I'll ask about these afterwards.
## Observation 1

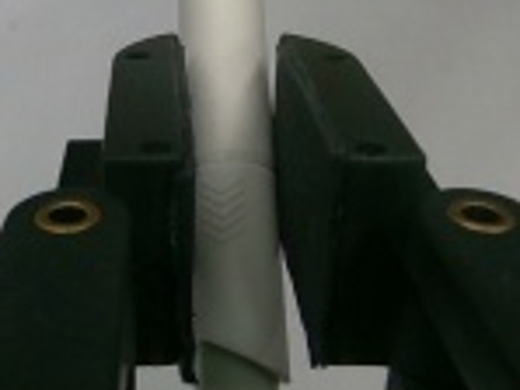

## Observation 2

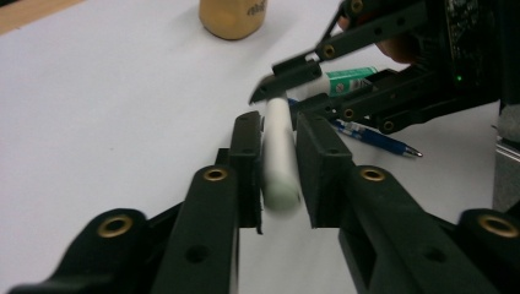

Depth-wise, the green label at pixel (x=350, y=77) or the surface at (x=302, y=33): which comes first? green label at pixel (x=350, y=77)
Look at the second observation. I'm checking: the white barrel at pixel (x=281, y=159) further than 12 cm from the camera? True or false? false
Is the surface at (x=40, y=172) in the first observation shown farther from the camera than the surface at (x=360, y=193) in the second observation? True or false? true
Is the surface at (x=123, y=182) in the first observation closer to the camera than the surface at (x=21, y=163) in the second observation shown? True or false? true
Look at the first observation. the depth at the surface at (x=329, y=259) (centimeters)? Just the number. 8.2
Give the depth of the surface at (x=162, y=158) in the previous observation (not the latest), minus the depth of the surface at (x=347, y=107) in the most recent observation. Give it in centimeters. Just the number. -7.3
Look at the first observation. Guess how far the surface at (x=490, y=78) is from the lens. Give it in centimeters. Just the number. 24.3
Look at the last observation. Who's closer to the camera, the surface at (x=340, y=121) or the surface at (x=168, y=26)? surface at (x=340, y=121)
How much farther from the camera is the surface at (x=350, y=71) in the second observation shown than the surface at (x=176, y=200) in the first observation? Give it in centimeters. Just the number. 18.6
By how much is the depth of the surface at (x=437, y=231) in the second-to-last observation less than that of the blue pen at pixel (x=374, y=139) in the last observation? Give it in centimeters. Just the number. 16.2
